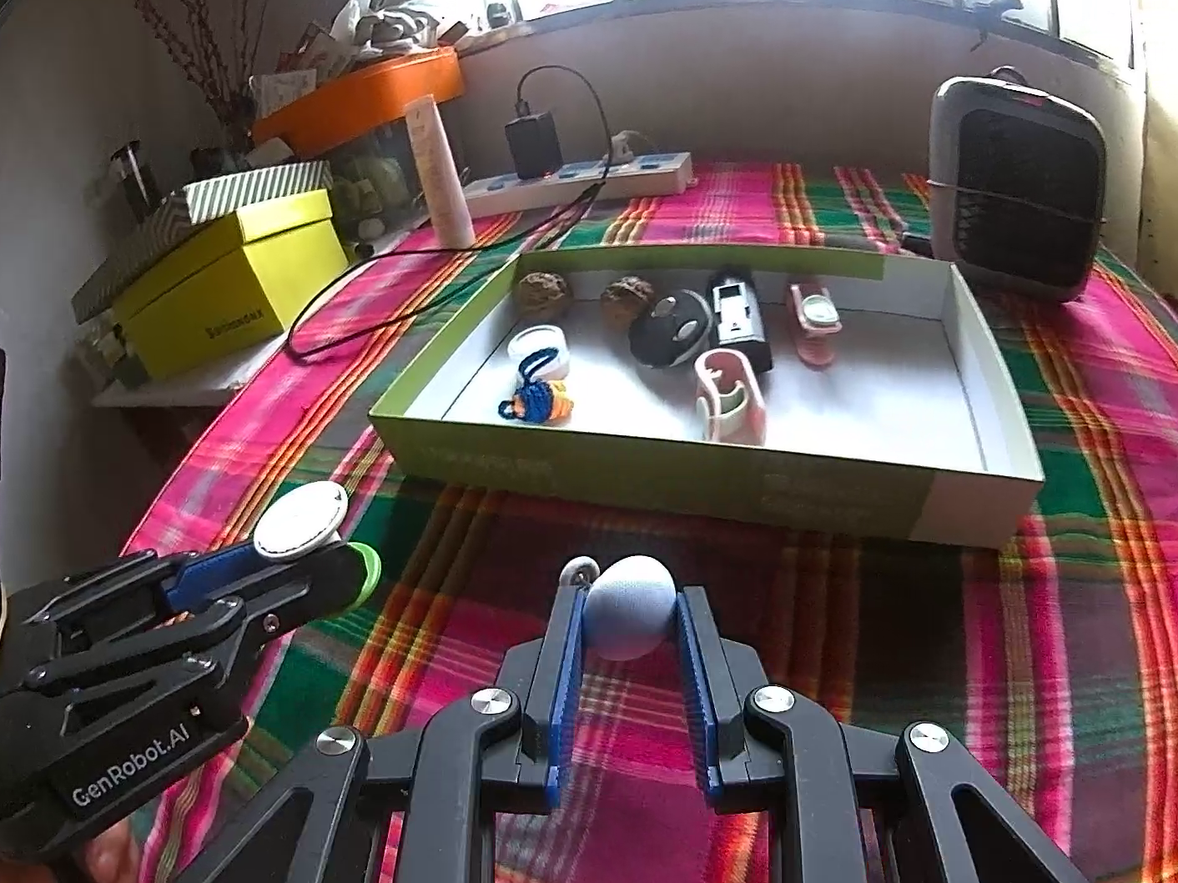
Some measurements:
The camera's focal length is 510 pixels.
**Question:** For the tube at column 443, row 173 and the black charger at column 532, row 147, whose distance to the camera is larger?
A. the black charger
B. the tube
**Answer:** A. the black charger

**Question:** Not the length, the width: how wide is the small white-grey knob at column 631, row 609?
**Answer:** 2.1 centimeters

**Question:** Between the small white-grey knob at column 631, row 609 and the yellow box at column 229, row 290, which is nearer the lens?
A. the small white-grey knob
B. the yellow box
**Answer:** A. the small white-grey knob

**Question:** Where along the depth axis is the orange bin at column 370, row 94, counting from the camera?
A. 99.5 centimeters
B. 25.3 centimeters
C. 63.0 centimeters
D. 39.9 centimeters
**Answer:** D. 39.9 centimeters

